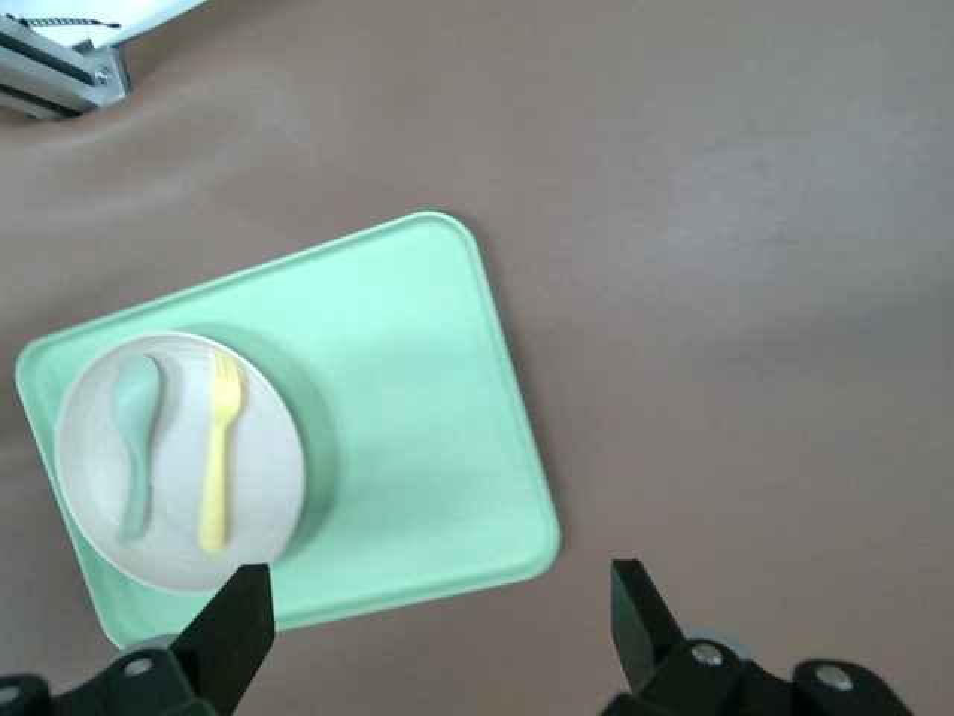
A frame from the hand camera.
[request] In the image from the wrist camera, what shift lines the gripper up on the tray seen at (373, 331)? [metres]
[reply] Go 0.063 m left and 0.051 m up.
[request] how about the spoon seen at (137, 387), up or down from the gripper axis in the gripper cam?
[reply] The answer is up.
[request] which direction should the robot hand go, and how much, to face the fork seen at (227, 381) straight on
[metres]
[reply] Shift 0.171 m left and 0.015 m up.
